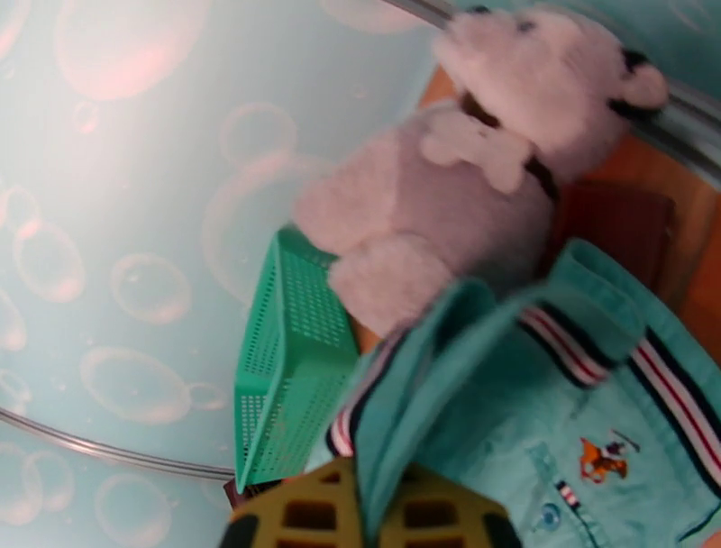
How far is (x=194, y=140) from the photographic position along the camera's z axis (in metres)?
0.437

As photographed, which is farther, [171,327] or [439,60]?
[171,327]

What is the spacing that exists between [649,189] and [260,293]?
1.781 ft

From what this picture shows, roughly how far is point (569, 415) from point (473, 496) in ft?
0.383

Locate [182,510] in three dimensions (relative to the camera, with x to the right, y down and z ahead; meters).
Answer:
(-0.544, 0.651, 0.820)

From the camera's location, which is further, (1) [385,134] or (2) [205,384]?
(2) [205,384]

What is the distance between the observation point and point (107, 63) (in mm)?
330

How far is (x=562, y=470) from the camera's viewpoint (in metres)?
0.152

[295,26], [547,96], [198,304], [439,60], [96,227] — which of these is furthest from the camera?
[198,304]

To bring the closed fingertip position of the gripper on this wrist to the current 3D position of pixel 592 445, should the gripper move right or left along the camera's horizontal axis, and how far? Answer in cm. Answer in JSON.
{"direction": "right", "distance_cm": 10.0}

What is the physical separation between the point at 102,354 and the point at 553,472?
2.634ft

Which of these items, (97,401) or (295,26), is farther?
(97,401)

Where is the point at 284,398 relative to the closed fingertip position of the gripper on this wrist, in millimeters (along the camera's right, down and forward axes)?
(-98, 77, 301)

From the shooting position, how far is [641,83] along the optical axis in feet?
0.433

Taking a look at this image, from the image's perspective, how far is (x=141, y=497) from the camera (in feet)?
2.564

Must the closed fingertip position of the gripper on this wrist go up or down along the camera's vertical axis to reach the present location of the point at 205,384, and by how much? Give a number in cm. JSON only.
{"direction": "down", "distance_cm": 16.5}

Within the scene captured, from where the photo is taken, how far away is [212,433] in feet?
2.759

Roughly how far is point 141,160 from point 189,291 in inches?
9.32

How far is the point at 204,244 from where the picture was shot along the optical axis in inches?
21.03

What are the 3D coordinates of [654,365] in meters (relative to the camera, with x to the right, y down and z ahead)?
(0.118, 0.035, 0.121)

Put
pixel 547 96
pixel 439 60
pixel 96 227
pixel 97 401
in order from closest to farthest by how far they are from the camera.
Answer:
pixel 547 96 < pixel 439 60 < pixel 96 227 < pixel 97 401

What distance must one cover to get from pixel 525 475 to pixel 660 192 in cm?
16.6

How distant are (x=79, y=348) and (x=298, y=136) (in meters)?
0.628

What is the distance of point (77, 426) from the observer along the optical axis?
2.459ft

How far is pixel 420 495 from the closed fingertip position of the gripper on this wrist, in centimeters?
2.2

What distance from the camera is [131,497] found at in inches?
30.13

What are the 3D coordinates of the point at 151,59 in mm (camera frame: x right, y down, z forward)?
(-282, -284, 351)
